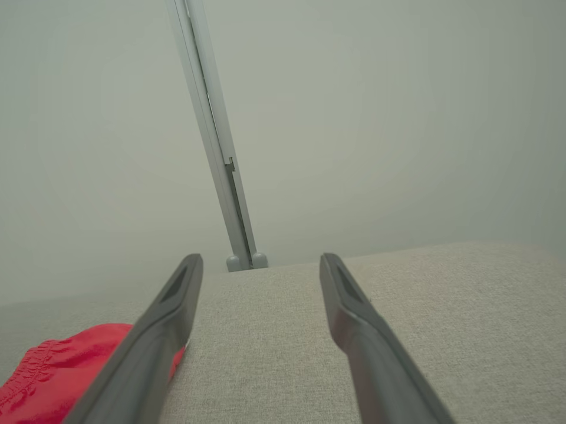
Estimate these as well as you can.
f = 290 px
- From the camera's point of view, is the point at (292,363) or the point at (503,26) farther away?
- the point at (503,26)
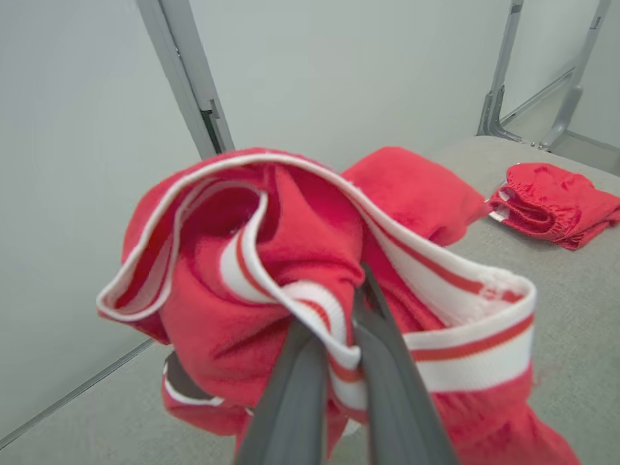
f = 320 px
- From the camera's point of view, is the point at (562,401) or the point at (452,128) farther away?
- the point at (452,128)
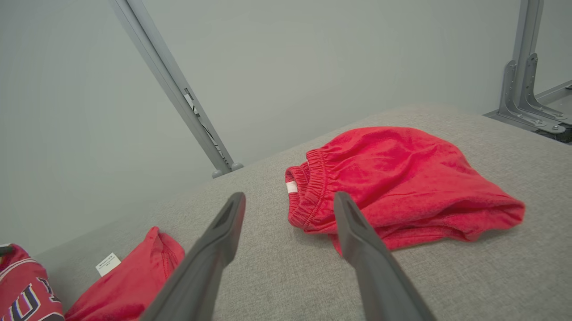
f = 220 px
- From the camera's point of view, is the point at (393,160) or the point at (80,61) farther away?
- the point at (80,61)
